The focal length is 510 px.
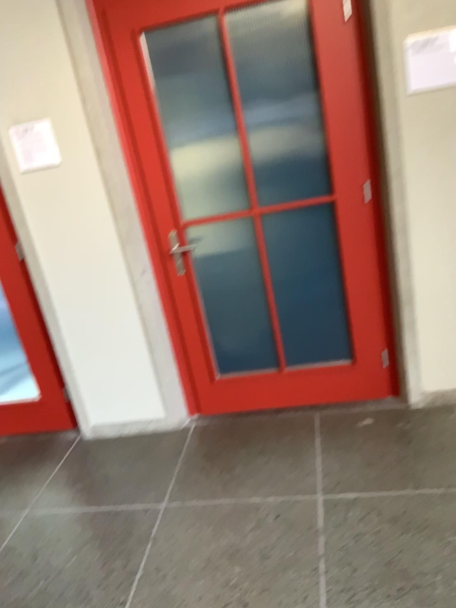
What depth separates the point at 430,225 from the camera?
2.33m

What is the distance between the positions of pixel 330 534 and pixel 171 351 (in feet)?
4.17

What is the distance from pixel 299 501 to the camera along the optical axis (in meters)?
2.12

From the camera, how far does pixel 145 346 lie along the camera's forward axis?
2740 mm

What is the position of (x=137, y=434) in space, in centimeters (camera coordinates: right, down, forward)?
(-51, 74, 286)

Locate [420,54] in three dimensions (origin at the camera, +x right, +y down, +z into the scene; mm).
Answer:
(789, -1021, 2109)

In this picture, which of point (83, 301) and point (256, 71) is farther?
point (83, 301)

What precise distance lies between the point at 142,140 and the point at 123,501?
169 cm

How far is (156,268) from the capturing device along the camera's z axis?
2.65 m

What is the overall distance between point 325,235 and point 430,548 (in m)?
1.39

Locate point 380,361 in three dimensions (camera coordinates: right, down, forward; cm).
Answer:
(79, 31, 268)

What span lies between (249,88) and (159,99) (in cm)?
123

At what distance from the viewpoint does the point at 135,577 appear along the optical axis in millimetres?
1913

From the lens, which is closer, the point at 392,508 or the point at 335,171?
the point at 392,508

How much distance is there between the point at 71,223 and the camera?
2559 millimetres

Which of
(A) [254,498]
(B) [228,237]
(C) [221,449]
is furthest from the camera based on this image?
(B) [228,237]

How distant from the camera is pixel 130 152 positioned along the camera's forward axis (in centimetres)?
249

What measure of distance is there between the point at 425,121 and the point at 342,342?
1.12 m

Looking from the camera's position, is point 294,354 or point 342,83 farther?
point 294,354

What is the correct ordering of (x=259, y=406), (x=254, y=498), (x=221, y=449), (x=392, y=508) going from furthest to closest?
(x=259, y=406) → (x=221, y=449) → (x=254, y=498) → (x=392, y=508)

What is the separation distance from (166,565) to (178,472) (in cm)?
55

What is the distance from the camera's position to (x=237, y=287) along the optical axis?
360 cm

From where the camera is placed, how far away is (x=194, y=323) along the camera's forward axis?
9.04ft
